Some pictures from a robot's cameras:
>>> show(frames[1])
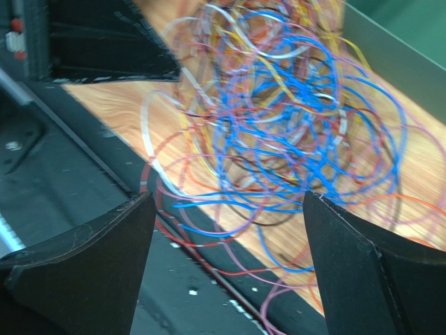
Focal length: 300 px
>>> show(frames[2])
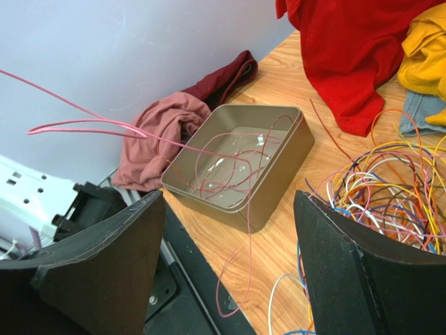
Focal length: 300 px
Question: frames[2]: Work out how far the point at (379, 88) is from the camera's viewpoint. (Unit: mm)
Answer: 447 millimetres

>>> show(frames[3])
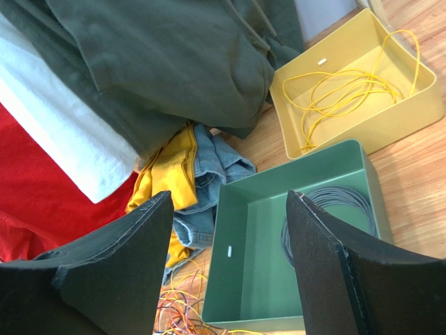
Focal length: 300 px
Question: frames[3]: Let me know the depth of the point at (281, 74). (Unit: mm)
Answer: 499 millimetres

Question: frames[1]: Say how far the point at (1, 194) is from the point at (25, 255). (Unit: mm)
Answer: 334 millimetres

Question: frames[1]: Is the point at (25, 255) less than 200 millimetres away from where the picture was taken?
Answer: yes

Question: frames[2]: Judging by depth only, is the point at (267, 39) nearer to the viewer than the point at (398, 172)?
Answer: no

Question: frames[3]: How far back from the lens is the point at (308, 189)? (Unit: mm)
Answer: 406 millimetres

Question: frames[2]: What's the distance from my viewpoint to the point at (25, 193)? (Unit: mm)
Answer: 344 millimetres

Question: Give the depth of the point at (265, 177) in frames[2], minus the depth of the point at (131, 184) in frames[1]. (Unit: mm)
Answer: 66 millimetres

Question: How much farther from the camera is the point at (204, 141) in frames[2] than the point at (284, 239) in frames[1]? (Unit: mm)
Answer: 288 millimetres

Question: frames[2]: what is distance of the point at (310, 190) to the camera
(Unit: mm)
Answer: 394 millimetres

